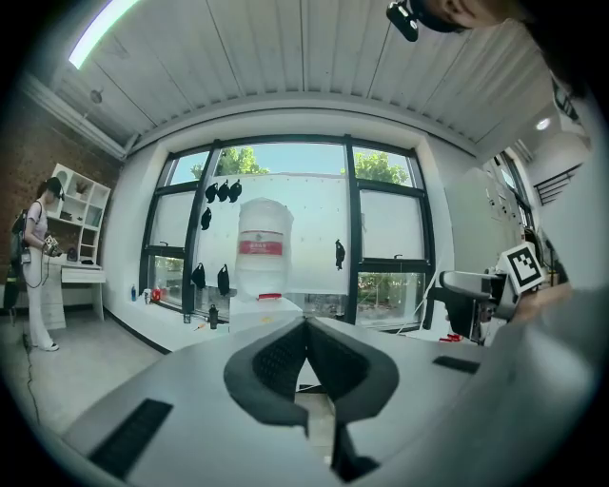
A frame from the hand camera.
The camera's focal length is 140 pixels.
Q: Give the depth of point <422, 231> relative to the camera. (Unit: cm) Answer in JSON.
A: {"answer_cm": 134.1}
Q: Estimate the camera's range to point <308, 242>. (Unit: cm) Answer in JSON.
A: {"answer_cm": 138.3}
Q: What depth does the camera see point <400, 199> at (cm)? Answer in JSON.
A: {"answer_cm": 140.1}
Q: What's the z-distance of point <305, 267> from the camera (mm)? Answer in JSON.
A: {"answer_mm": 1346}
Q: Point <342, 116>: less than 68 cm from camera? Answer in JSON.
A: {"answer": false}
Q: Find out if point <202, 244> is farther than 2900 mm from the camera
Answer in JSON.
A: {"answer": false}
